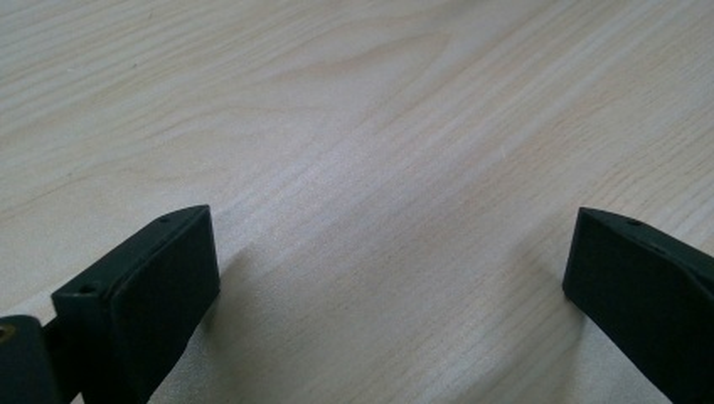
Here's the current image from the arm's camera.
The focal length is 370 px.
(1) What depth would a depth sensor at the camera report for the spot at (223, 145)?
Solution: 12.0 centimeters
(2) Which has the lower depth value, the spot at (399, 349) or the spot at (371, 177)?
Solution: The spot at (399, 349)
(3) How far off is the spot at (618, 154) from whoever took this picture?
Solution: 11.9 centimeters
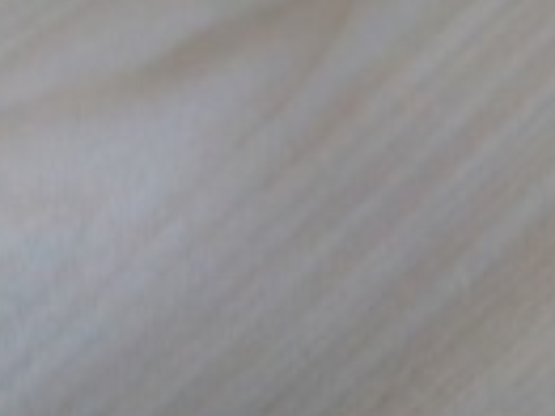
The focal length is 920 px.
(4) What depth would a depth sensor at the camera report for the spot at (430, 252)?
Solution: 14.3 centimeters
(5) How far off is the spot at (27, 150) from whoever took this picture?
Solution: 15.1 centimeters
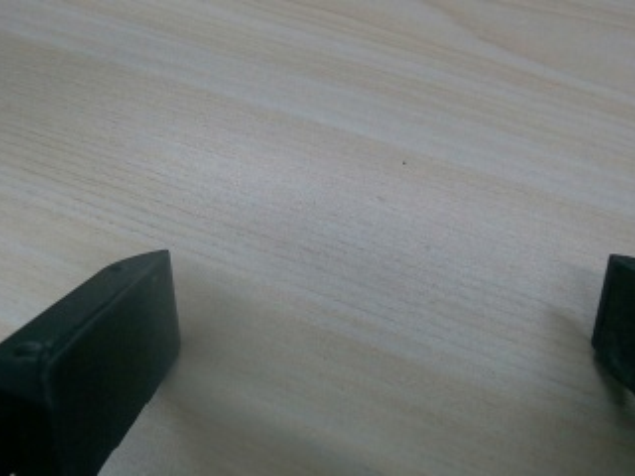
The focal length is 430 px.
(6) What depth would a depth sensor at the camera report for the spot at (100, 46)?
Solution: 15.2 centimeters
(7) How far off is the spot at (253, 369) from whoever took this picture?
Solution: 10.1 centimeters
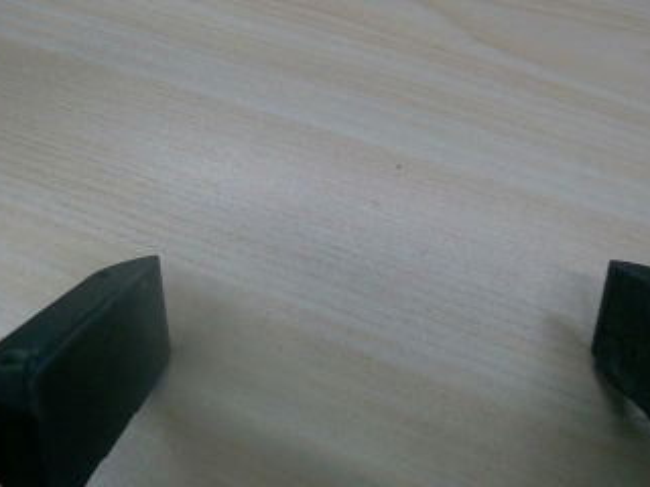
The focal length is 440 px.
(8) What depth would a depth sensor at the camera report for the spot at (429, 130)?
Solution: 13.1 centimeters
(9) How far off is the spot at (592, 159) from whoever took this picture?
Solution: 12.6 centimeters
